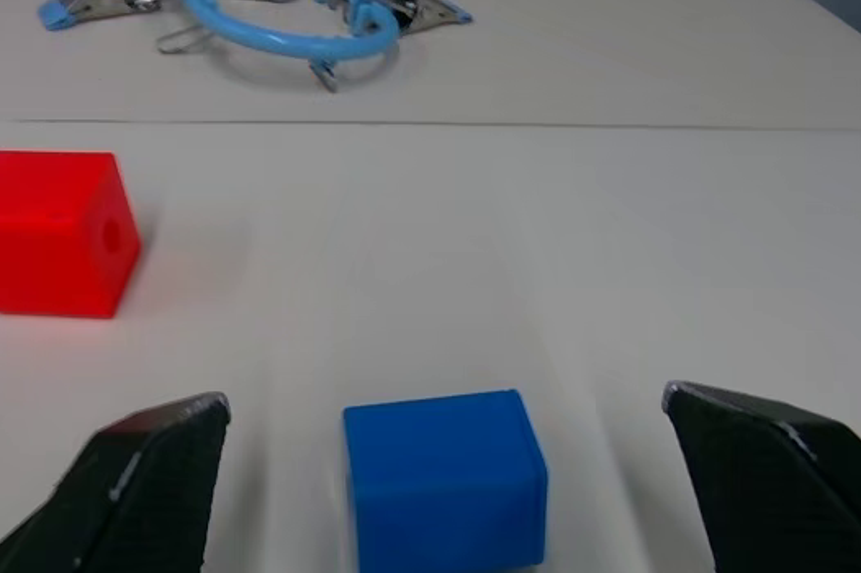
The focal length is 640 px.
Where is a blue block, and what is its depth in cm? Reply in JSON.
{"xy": [449, 469], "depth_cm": 9.9}
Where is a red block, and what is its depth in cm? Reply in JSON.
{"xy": [43, 226], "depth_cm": 13.5}
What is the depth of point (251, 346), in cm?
14.8
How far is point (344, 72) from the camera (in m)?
0.247
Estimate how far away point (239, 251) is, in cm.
17.1
